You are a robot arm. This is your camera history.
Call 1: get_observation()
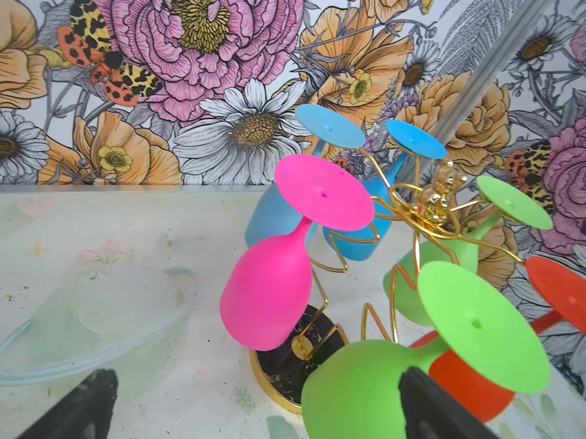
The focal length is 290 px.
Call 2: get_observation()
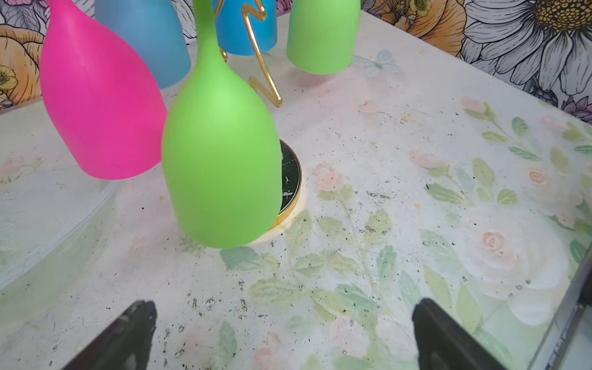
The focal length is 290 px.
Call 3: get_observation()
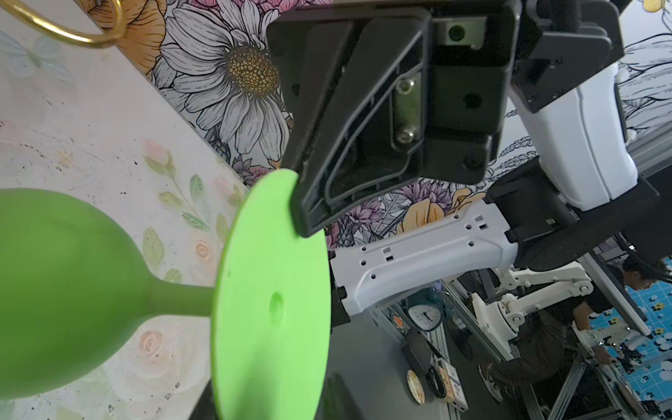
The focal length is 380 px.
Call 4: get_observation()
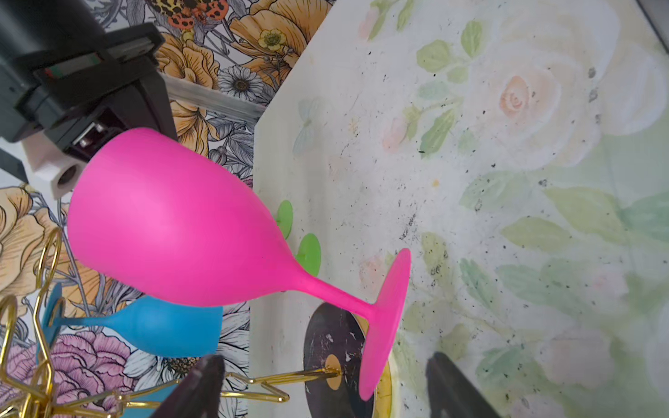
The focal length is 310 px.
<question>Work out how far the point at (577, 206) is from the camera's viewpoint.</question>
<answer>About 212mm.</answer>
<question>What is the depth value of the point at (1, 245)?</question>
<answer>Around 531mm.</answer>
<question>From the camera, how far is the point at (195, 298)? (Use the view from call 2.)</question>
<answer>Looks like 326mm.</answer>
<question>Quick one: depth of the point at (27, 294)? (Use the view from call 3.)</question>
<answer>Approximately 110mm.</answer>
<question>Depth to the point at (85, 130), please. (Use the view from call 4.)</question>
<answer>176mm, roughly.</answer>
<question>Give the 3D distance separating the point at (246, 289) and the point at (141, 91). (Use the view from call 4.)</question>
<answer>Best guess: 129mm.</answer>
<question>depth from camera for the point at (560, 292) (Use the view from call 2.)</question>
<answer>Close to 360mm.</answer>
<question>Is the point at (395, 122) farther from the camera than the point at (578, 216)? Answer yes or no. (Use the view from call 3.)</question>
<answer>no</answer>
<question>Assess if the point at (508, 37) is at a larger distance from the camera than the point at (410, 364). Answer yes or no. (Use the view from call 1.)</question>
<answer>yes</answer>
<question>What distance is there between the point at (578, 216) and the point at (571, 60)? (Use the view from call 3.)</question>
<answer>Best guess: 203mm.</answer>
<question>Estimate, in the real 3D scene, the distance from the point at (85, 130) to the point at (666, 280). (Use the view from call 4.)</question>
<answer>My estimate is 336mm.</answer>
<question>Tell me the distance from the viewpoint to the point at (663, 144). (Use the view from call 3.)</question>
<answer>677mm or so.</answer>
